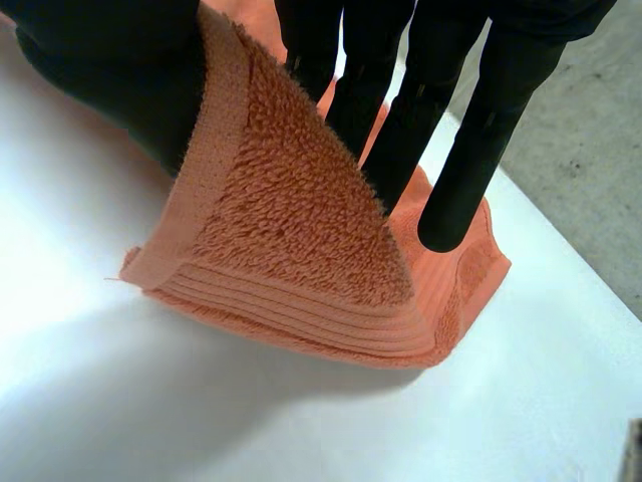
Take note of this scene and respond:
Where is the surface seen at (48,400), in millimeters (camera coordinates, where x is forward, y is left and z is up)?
(153, 105, -64)

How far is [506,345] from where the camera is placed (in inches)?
12.87

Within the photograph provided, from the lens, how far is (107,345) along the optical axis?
17.3cm

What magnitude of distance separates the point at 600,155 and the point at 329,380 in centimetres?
53.6

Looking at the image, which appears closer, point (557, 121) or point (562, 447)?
point (562, 447)

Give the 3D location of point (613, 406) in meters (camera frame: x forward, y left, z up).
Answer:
(0.355, -0.269, -0.153)

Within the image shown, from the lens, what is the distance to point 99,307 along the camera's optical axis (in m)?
0.180

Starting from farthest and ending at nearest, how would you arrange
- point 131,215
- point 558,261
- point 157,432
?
1. point 558,261
2. point 131,215
3. point 157,432

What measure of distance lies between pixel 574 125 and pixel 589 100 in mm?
34

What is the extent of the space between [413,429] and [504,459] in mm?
76

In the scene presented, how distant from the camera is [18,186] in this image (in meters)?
0.193

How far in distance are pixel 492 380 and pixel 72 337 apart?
274 millimetres

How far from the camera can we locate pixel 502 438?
26.6 centimetres

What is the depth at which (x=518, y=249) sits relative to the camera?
1.543 feet

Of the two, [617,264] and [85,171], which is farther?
[617,264]

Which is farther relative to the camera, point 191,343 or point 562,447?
point 562,447

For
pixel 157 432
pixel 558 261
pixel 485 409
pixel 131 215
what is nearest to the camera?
pixel 157 432

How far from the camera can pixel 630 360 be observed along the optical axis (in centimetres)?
43.3

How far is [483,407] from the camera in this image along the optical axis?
273 millimetres

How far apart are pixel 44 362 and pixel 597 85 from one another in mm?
661

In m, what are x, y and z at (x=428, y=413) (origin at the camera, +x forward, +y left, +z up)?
(0.247, -0.070, -0.110)

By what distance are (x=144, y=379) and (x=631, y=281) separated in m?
0.635

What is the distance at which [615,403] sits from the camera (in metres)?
0.361
